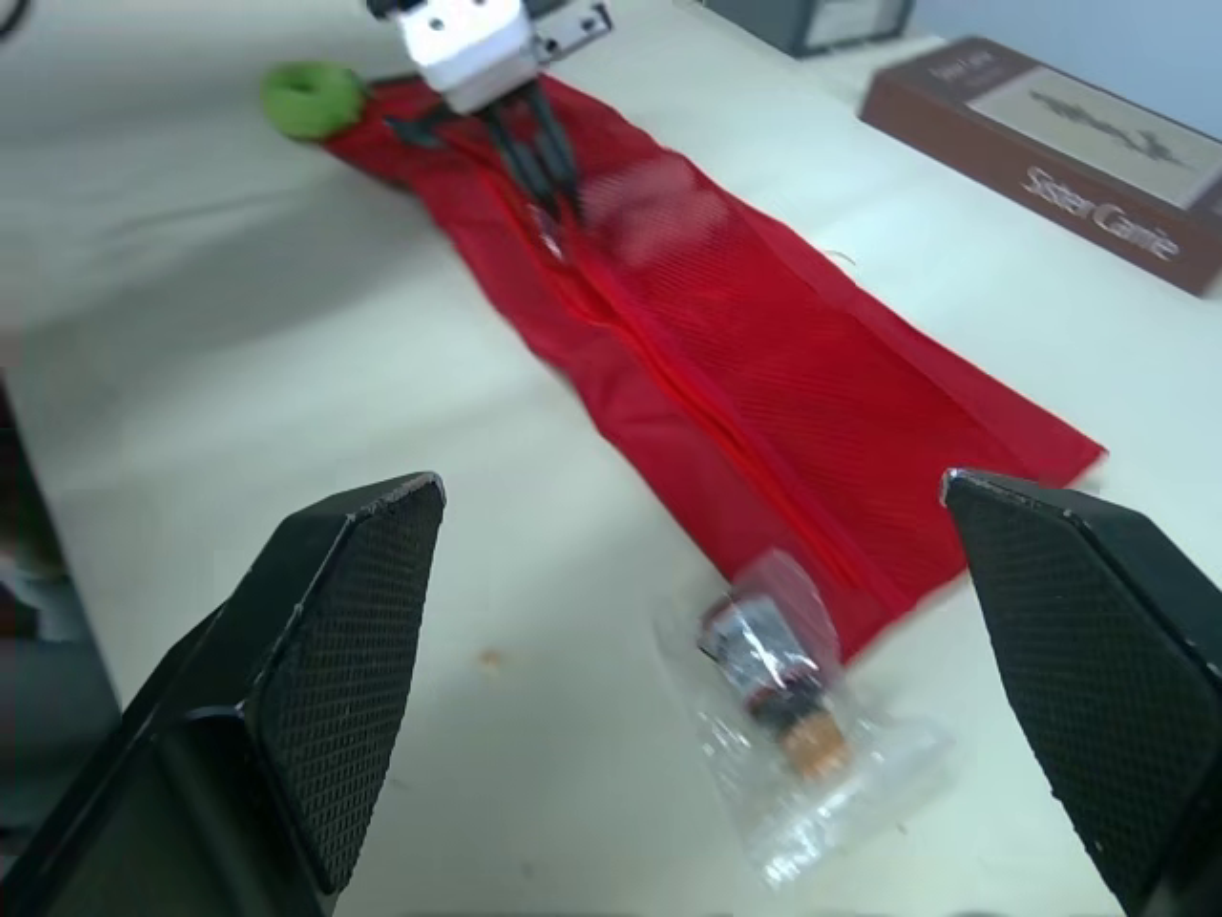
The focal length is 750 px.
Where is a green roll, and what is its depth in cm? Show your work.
Location: (300, 90)
Edge pixels: (264, 102), (363, 102)
Size in pixels = 363 - 264 = 99 px
Actual size ≈ 5.7 cm
Distance = focal length * actual size / size in pixels = 750 * 5.7 / 99 = 43.2 cm
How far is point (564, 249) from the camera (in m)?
0.395
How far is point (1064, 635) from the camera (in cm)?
7.5
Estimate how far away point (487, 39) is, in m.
0.307
